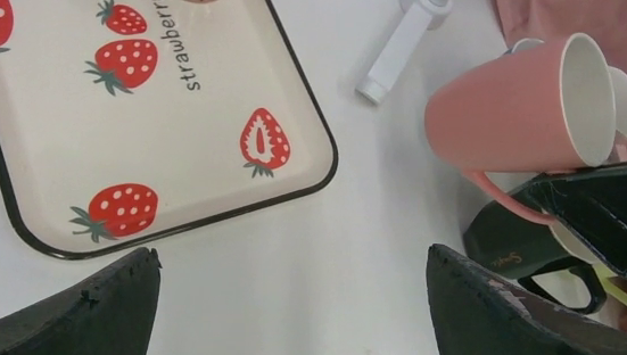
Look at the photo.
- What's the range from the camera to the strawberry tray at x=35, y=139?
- Approximately 35.8cm
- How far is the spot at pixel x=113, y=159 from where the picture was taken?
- Approximately 37.5cm
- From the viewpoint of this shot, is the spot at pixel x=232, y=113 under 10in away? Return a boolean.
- False
